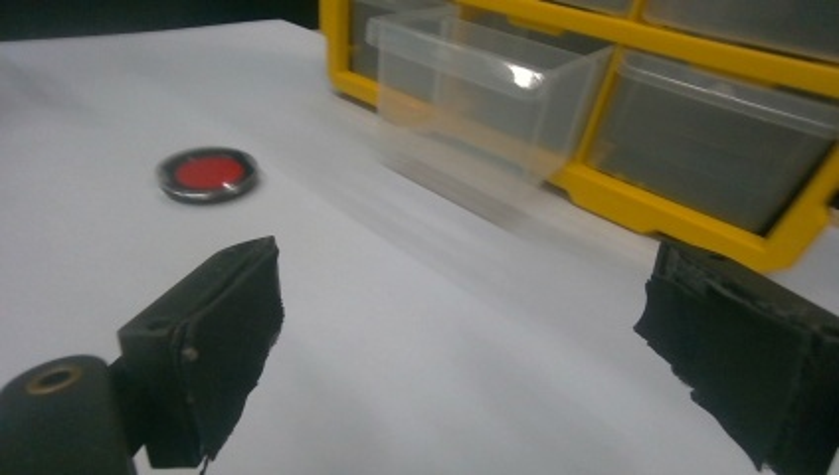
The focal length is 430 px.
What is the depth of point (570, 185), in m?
0.307
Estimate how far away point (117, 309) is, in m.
0.195
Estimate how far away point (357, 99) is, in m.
0.428
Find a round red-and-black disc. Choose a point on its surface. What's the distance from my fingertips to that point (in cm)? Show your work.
Where the fingertips would meet: at (452, 261), depth ≈ 11.2 cm
Round red-and-black disc: at (204, 175), depth ≈ 27.6 cm
Forward = object depth - fingertip depth = 27.6 - 11.2 = 16.4 cm
Right of the fingertips ≈ -14.7 cm
Down from the fingertips ≈ -4.6 cm
Distance = √(forward² + right² + down²) = √(16.4² + (-14.7)² + (-4.6)²) = 22.5 cm
